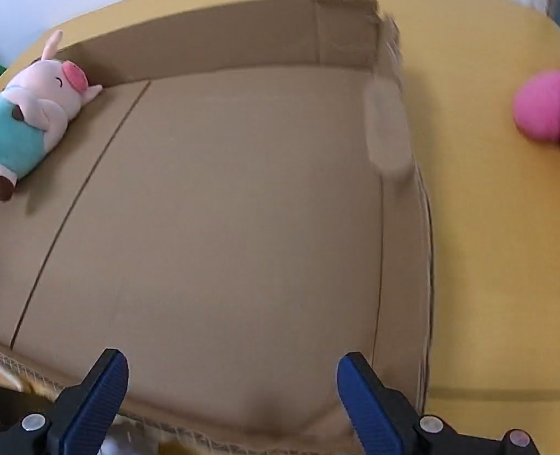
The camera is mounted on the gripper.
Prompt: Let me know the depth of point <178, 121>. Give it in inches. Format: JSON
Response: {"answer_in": 12.3}

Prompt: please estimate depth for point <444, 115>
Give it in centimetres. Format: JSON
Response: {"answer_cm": 29.2}

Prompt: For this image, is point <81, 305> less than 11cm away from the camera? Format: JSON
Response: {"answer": false}

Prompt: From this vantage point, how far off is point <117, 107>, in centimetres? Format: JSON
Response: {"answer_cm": 34.6}

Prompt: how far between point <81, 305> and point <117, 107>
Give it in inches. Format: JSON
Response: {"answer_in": 9.6}

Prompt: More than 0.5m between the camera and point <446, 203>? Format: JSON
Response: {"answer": false}

